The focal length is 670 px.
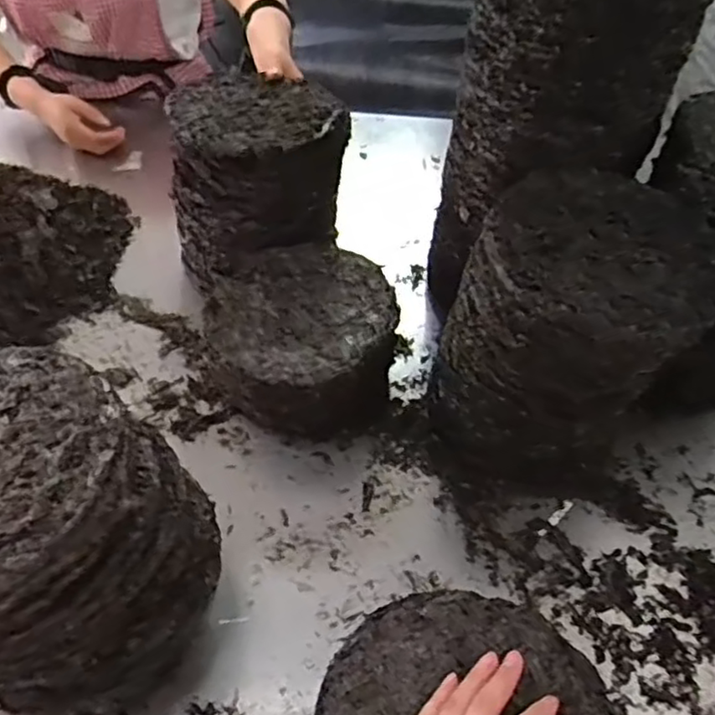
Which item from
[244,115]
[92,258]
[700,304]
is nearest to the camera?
[700,304]

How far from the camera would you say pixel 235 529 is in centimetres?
66.1

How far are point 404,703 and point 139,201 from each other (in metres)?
0.83

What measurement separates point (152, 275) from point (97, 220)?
0.14 meters

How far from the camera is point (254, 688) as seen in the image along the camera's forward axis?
56.5cm

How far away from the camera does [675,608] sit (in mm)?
596

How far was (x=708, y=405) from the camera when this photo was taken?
72.9 cm

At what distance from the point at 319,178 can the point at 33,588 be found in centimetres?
49.9

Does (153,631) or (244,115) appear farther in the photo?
(244,115)

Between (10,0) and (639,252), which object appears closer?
(639,252)

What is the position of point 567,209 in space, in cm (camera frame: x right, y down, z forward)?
(18.1, -12.8, 57.0)

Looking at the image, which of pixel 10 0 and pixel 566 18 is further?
pixel 10 0

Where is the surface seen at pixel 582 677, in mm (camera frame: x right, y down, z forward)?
(155, 220, 455)

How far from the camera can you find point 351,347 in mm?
668

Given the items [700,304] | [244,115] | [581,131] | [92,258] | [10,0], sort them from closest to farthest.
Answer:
[700,304] < [581,131] < [244,115] < [92,258] < [10,0]

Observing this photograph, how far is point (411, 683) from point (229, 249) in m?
0.51

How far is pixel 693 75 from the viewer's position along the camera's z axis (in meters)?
1.18

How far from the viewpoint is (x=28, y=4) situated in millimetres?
1065

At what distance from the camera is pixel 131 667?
0.50 m

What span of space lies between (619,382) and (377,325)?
9.70 inches

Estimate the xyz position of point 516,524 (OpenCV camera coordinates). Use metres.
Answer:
(0.160, 0.168, 0.665)

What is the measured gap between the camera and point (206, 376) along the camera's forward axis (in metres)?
0.79

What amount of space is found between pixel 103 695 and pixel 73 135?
2.815ft
